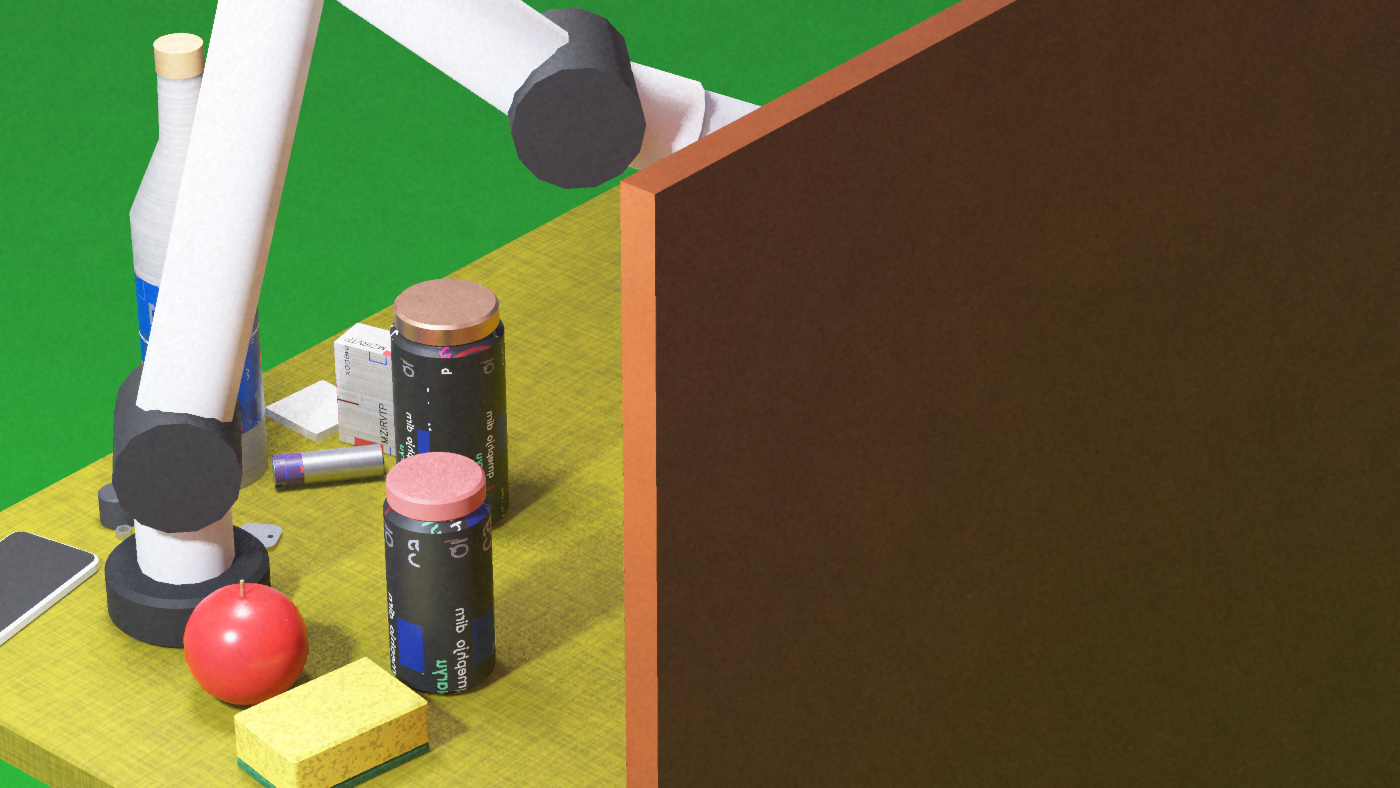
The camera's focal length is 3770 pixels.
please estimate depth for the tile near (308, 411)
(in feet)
roughly 8ft

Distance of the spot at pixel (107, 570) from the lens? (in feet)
roughly 7ft

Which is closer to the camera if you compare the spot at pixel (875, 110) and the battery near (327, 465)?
the spot at pixel (875, 110)

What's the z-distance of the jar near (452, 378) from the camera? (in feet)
roughly 8ft

